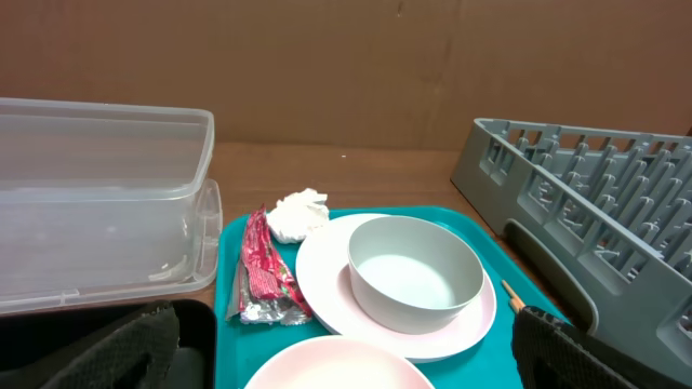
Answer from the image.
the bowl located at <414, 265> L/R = right
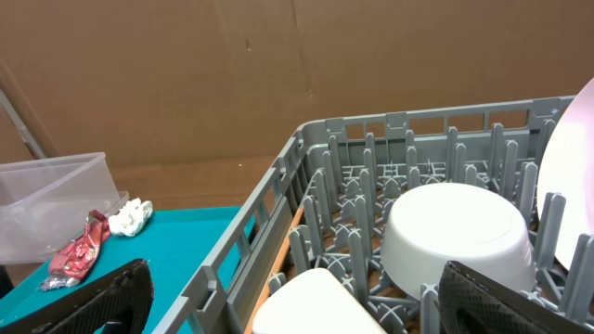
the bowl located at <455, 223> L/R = right
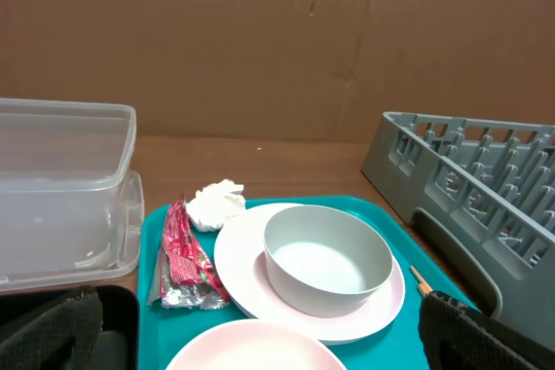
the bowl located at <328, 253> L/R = right
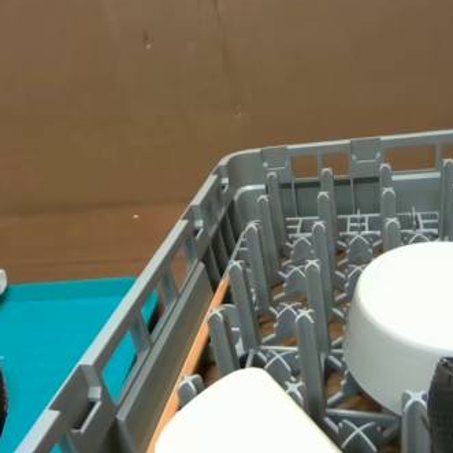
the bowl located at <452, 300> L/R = right
